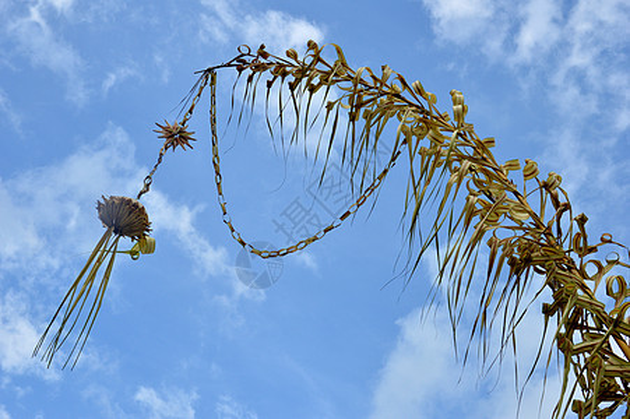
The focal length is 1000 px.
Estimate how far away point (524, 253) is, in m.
3.58
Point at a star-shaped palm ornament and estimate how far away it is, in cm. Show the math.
Position in the image: (175, 136)
Edges: (154, 130), (196, 140)
Apparent size = √((196 - 154)² + (140 - 130)²) = 43 px
True size ≈ 20.0 cm
Depth = focal length × true size / apparent size = 1000 × 20.0 / 43 = 465.1 cm
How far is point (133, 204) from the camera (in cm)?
439.0
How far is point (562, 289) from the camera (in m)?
3.56
